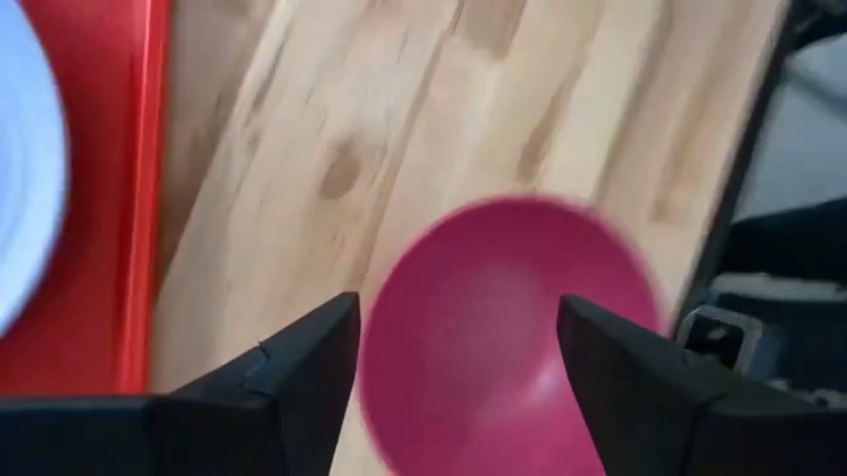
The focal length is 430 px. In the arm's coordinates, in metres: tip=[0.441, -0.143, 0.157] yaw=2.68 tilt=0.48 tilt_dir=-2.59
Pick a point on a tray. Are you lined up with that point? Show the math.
Tray: at (74, 343)
Going straight down, the gripper lands at: (398, 294)
Error right in the picture ~ -0.152 m
Error up in the picture ~ -0.025 m
Picture right, in the arm's axes = (cos(yaw), sin(yaw)) = (cos(2.68), sin(2.68)) = (-0.895, 0.445)
Picture up, in the arm's axes = (-sin(yaw), cos(yaw)) = (-0.445, -0.895)
Move = error right * picture right + error up * picture up = -0.152 * (-0.895, 0.445) + (-0.025) * (-0.445, -0.895) = (0.147, -0.045) m
Goal = tip + move = (0.441, -0.143) + (0.147, -0.045) = (0.588, -0.188) m
Distance to move = sqrt(0.147**2 + (-0.045)**2) = 0.154 m
Lined up (within 0.02 m)? 0.154 >= 0.02, so no
